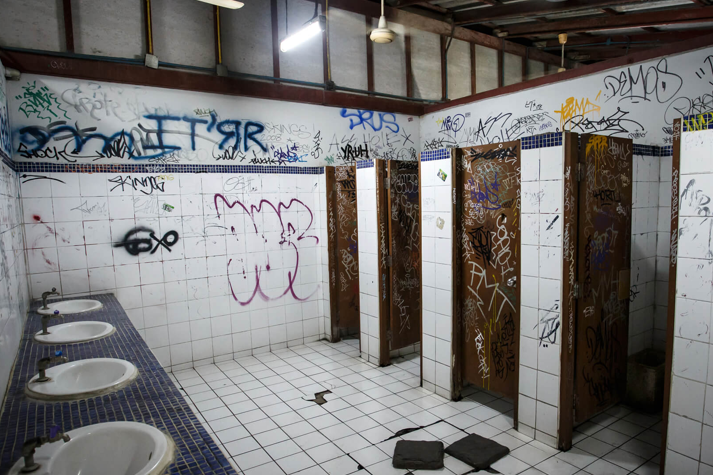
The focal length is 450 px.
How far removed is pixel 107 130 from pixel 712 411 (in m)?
5.48

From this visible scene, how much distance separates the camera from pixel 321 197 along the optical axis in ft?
19.5

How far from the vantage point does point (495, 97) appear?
5965mm

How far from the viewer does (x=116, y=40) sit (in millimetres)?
4767

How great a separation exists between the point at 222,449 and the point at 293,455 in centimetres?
60

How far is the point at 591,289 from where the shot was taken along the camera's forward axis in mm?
3452

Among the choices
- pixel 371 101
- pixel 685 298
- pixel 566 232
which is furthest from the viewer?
pixel 371 101

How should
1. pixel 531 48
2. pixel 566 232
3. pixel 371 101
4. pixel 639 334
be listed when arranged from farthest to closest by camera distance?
pixel 531 48 > pixel 371 101 > pixel 639 334 > pixel 566 232

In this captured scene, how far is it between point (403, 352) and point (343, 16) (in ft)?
14.9

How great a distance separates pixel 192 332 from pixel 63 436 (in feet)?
12.0

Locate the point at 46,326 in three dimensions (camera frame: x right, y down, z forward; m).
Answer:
(-2.17, 0.63, 3.26)

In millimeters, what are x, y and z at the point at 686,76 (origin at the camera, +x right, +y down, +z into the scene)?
(3075, -1493, 4138)

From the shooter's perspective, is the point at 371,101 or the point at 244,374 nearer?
the point at 244,374

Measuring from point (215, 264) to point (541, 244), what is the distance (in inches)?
144

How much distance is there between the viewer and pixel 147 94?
4.92 meters

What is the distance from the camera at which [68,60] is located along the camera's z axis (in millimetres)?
4519

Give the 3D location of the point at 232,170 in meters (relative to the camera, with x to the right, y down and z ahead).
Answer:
(-1.44, -0.79, 5.41)

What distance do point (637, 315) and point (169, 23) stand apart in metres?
5.63

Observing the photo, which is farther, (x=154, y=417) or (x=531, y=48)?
(x=531, y=48)

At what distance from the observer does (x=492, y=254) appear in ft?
12.4

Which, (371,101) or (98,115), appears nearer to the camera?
(98,115)

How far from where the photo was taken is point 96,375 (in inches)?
107

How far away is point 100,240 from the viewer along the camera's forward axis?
4.71 m
